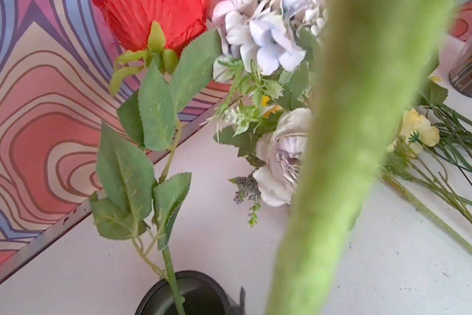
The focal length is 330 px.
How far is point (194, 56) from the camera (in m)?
0.21
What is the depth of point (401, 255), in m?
0.45
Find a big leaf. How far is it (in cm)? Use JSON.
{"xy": [158, 118], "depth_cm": 20.1}
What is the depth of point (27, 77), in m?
0.38
